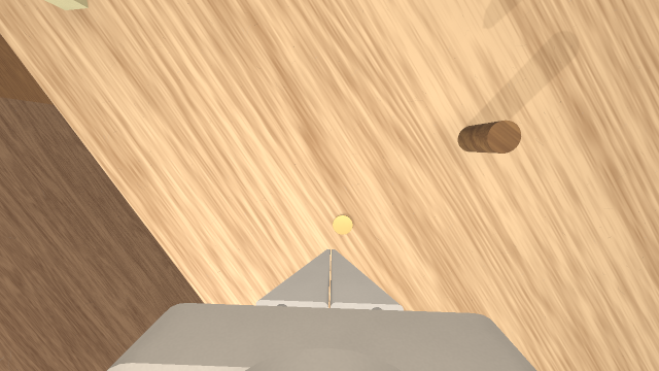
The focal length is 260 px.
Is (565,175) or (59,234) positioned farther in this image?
(59,234)

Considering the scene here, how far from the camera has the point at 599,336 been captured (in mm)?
294

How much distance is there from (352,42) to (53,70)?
12.57 inches

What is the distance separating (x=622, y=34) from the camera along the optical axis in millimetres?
248

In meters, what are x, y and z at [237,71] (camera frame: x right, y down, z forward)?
(-0.095, -0.118, 0.270)

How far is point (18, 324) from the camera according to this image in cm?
39.6

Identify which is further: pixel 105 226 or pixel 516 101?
pixel 105 226

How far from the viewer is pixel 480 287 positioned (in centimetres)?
29.2

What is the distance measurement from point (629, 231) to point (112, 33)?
578 millimetres

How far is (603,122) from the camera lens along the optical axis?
0.26 meters

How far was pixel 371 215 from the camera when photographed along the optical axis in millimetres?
286

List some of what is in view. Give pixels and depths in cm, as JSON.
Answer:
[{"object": "cylinder", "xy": [490, 137], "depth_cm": 21.4}, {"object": "coin", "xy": [342, 225], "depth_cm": 28.7}]

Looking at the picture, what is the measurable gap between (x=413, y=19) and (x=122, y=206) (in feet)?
2.54

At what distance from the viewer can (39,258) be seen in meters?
0.46

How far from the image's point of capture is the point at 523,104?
0.857 feet

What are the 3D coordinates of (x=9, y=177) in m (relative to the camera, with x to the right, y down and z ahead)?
(-0.603, -0.015, 0.492)

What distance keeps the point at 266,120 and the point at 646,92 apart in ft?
1.24

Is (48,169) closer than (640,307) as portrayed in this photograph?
No
